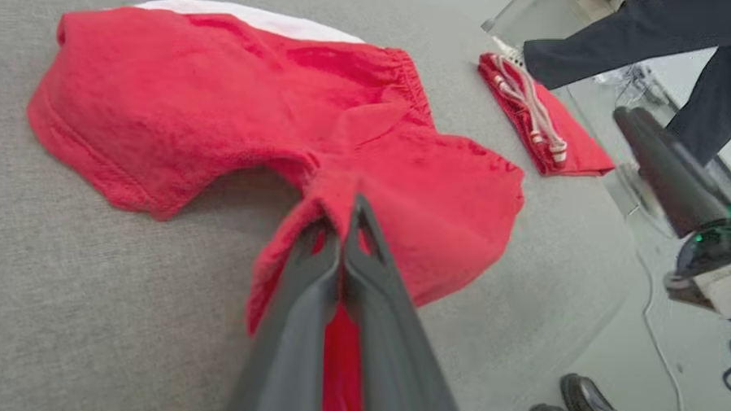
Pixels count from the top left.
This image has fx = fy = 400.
The surface at x=250, y=214 or the surface at x=76, y=228: which one is nearer the camera?
surface at x=76, y=228

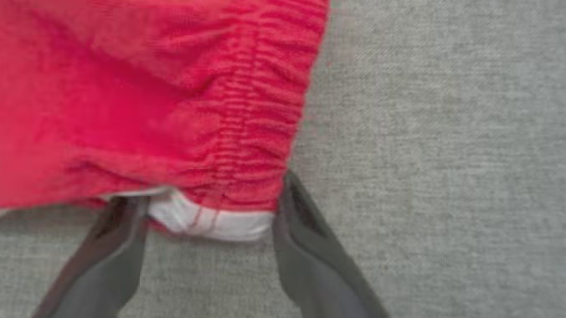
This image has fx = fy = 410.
The surface at x=481, y=13 or the surface at x=130, y=209: which one is nearer the camera?
surface at x=130, y=209

